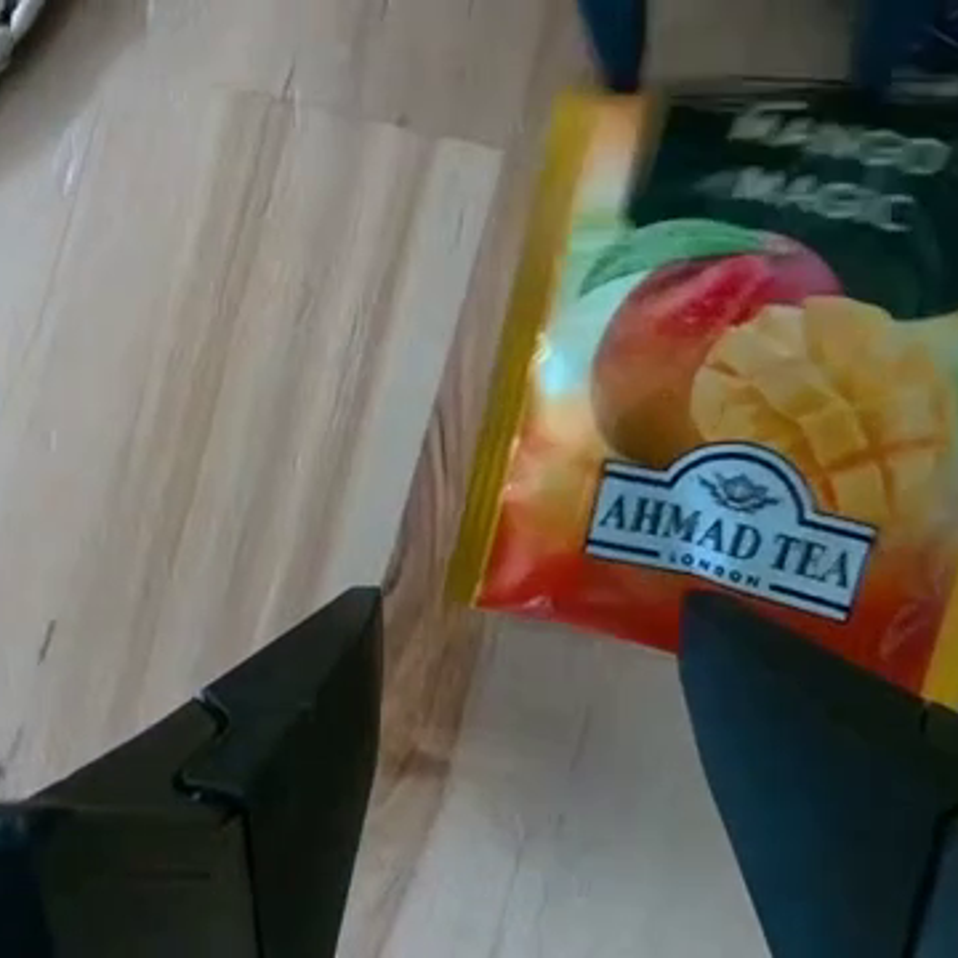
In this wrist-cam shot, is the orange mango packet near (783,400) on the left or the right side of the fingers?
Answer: right
